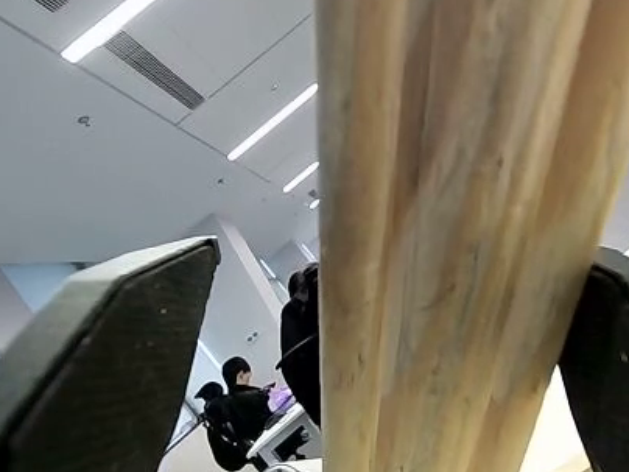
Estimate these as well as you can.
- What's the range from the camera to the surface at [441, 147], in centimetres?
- Roughly 6.0 centimetres from the viewpoint.
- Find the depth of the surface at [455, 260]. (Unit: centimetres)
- About 6.5 centimetres.
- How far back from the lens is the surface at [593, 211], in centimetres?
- 6.2 centimetres from the camera.
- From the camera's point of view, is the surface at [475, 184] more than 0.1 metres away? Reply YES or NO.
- NO.
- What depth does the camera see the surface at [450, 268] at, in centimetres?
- Close to 6.6 centimetres.
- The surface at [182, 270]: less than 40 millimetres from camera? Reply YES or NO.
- NO.
